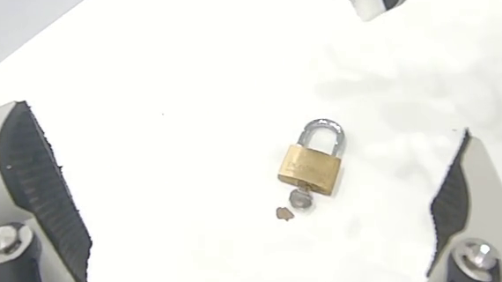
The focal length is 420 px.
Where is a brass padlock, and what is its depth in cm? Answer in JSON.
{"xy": [307, 167], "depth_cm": 33.6}
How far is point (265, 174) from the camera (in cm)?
34.7
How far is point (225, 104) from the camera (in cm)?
40.2
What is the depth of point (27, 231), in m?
0.078
